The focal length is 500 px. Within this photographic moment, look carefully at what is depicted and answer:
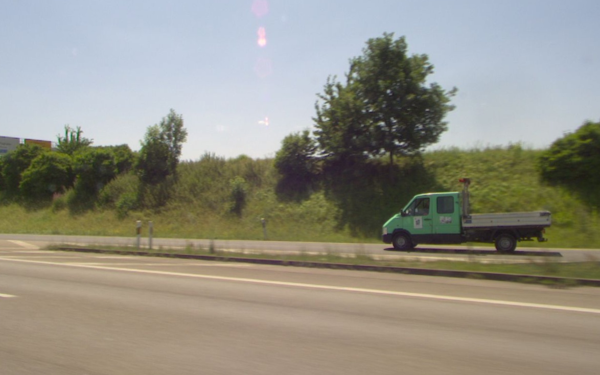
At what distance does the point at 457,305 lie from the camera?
813 cm

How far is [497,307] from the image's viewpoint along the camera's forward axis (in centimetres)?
794

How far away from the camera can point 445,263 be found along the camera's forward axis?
1363 cm

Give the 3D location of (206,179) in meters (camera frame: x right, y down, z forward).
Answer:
(-6.53, -0.55, 34.76)

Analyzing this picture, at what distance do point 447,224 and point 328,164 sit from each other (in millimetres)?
15997

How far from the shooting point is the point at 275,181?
3338cm

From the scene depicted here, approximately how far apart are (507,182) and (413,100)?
21.2 ft

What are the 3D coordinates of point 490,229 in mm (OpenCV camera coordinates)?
(6590, 1398, 17883)

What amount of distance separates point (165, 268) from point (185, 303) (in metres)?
4.83

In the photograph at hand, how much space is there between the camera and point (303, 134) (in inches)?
1297

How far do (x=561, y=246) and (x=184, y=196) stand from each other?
22.9 m

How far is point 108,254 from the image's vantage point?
1598 cm

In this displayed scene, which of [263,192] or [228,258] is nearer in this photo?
[228,258]

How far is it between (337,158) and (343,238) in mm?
9305

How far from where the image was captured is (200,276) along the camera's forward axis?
11023mm

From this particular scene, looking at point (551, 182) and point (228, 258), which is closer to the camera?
point (228, 258)

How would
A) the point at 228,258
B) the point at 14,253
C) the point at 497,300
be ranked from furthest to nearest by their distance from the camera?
the point at 14,253, the point at 228,258, the point at 497,300

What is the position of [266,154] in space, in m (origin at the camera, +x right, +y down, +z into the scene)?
(-2.52, -2.34, 36.59)

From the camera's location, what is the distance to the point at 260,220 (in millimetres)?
29722

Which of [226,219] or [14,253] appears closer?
[14,253]

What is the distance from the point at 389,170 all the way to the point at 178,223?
13.7 m

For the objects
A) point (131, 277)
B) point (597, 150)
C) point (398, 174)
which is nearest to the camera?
point (131, 277)

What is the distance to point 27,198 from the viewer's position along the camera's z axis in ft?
138
